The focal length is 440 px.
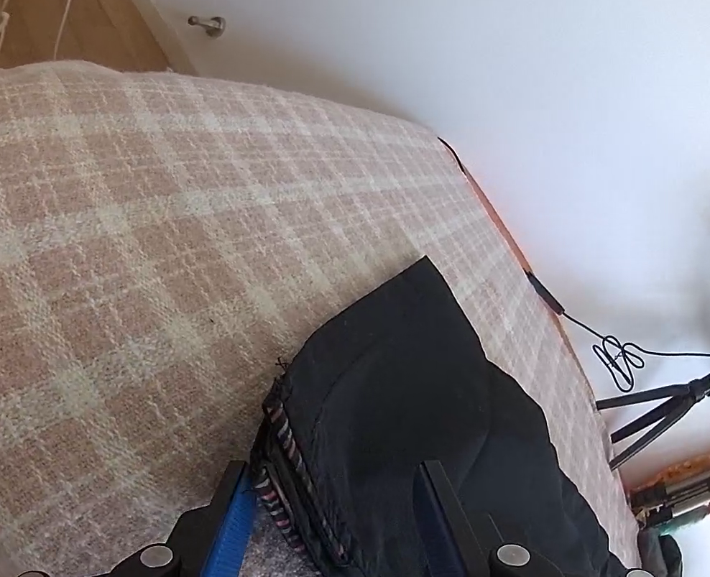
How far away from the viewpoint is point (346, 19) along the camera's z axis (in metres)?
0.640

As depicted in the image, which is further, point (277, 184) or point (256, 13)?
point (256, 13)

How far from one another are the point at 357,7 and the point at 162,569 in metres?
0.766

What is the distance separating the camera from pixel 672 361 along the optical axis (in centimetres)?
53.1

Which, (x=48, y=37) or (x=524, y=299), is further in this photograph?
(x=48, y=37)

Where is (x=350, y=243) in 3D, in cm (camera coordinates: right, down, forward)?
(-0.2, -2.4, 23.1)

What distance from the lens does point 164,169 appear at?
15.7cm

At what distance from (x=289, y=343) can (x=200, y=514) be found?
0.271 feet

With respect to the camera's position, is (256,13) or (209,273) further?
(256,13)

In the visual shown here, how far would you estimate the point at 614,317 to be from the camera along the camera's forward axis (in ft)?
1.867

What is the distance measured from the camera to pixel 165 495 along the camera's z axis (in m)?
0.096

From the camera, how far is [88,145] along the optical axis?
0.135 metres

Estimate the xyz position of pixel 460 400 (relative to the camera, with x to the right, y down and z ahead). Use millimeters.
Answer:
(52, 54, 207)

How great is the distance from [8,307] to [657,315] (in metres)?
0.692

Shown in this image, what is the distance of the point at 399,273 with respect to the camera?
25.4cm

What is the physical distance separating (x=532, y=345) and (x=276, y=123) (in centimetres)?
30.5

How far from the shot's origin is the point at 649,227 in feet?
1.697

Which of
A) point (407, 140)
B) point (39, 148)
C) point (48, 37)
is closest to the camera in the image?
point (39, 148)

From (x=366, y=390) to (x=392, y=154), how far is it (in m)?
0.251

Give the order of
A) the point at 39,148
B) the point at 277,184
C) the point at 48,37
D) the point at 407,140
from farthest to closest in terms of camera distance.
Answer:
the point at 48,37 → the point at 407,140 → the point at 277,184 → the point at 39,148

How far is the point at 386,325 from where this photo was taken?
201 millimetres

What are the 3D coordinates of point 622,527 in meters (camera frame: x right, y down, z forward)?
(0.370, 0.305, 0.453)

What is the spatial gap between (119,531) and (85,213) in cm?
9.6
